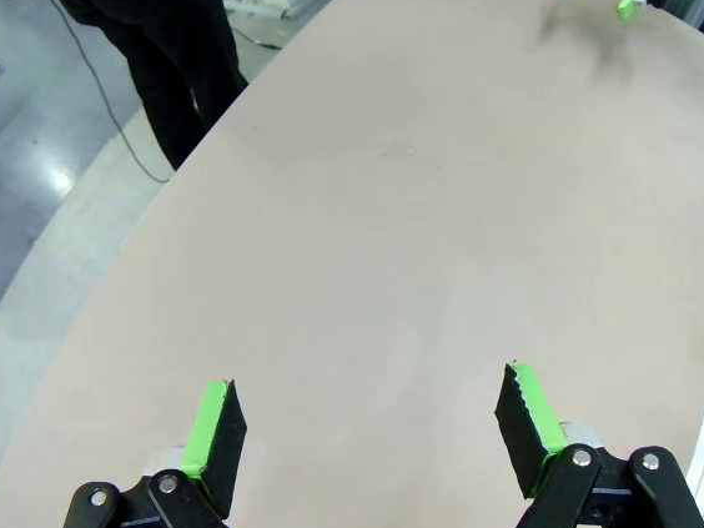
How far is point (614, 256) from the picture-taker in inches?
15.82

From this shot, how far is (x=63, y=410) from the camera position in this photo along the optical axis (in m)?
0.375

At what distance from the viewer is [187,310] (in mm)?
411

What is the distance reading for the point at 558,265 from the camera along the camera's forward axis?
1.322ft

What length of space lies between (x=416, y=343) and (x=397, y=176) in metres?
0.173

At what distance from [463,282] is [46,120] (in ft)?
7.346

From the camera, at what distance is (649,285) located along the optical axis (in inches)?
15.22

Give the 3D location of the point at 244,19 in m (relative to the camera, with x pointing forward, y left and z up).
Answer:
(2.027, 0.544, 1.246)

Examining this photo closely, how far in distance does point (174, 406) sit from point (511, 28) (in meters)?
0.624

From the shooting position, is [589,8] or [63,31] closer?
[589,8]

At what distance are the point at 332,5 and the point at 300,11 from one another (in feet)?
5.492

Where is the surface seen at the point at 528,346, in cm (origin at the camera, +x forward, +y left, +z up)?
(37.4, -15.6, -7.2)

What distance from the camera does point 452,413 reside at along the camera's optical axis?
0.356 metres

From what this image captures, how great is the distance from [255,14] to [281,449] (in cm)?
225.3

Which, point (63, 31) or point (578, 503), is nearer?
point (578, 503)

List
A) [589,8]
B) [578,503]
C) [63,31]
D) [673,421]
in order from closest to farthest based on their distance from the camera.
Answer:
[578,503], [673,421], [589,8], [63,31]

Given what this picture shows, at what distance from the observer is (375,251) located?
42.2 centimetres

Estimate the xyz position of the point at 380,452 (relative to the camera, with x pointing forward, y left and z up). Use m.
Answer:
(0.348, -0.023, -0.154)

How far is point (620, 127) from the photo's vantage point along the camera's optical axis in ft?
1.535

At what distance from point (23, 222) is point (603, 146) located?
6.680 ft

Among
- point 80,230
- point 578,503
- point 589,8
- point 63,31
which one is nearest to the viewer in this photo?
point 578,503

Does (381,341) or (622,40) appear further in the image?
(622,40)

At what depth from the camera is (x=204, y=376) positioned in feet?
1.258
